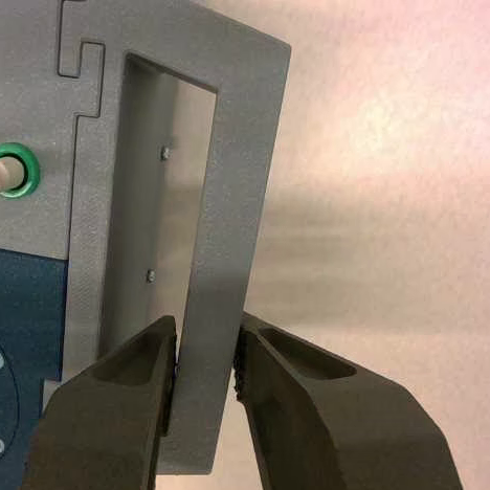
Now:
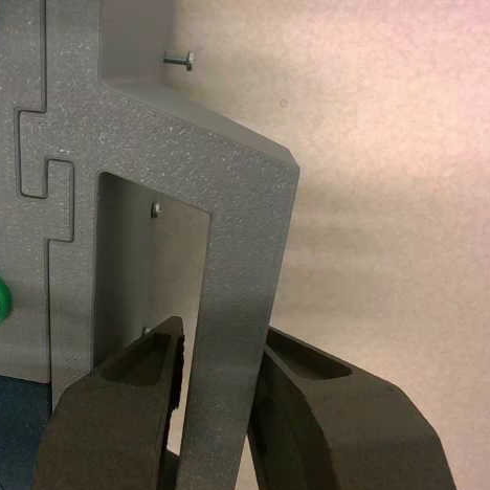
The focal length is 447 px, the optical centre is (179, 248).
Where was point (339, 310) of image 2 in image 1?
hidden
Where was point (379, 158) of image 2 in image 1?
[278, 320]
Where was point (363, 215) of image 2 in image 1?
hidden
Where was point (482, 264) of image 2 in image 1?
hidden
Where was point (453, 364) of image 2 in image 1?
hidden
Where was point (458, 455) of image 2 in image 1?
out of view
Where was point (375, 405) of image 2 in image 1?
on the gripper
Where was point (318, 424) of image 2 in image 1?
on the gripper
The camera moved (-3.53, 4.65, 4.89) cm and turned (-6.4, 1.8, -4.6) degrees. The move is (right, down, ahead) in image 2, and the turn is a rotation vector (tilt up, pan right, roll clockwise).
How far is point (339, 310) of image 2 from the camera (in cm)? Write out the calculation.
Same point in image 1: hidden, so can't triangulate
Estimated depth ~ 18.5 cm
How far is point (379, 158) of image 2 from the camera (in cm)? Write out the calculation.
Same point in image 1: (278, 320)
Lens distortion: small
Corrected for the turn = (278, 320) rotated by (6.4, -1.8, 4.6) degrees = (258, 276)
Shift in x = 258 - 379 = -121 px
Pixels from centre = 258 - 179 = 79 px
Depth = (focal length * move right - pixels from centre * move ahead) / shift = (447 * (-3.53) - 79 * 4.89) / (-121) = (-1577.91 - 386.31) / (-121) = -1964.22 / (-121) = 16.2 cm
